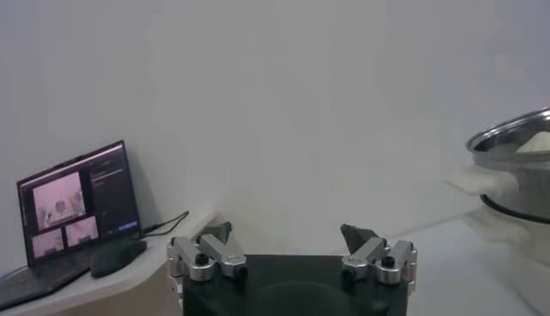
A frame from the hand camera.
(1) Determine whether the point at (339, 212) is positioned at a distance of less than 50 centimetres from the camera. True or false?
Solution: false
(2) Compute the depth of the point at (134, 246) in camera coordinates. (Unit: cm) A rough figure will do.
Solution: 52 centimetres from the camera.
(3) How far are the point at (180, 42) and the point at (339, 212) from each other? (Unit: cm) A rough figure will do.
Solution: ~59 centimetres
